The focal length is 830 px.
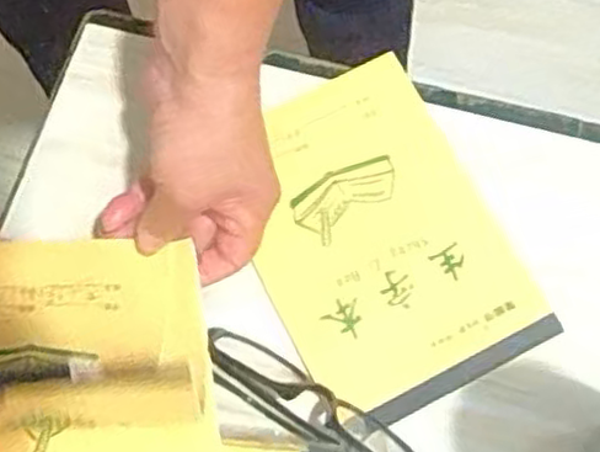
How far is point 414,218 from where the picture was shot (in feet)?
1.507

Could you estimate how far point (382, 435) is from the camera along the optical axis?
0.426m

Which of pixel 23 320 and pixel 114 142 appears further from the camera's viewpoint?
pixel 114 142

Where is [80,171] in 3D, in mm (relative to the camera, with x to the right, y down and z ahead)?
(-126, -31, 485)

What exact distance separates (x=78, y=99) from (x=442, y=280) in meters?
0.237

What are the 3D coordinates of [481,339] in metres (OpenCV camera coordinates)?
(0.096, 0.060, 0.437)

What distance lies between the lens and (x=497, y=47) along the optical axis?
1.158m

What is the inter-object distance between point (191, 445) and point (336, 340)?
0.303 feet

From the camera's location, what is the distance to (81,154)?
48.9 cm

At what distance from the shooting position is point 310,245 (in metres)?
0.459

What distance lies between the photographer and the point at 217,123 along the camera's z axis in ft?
1.233

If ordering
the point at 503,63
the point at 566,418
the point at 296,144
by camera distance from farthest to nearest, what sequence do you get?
the point at 503,63 > the point at 296,144 > the point at 566,418

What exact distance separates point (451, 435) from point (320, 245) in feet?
0.399

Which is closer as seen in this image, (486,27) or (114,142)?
(114,142)

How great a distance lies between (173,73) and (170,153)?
37mm

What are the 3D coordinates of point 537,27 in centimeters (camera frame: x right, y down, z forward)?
(34.1, -28.4, 117.3)

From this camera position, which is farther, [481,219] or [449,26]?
[449,26]

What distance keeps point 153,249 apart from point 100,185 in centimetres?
7.8

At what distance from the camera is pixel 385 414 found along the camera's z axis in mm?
433

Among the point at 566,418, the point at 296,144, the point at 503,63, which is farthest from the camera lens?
the point at 503,63

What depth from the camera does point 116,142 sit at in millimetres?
489

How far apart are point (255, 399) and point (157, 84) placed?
0.544ft

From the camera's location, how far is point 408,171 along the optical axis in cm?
46.5
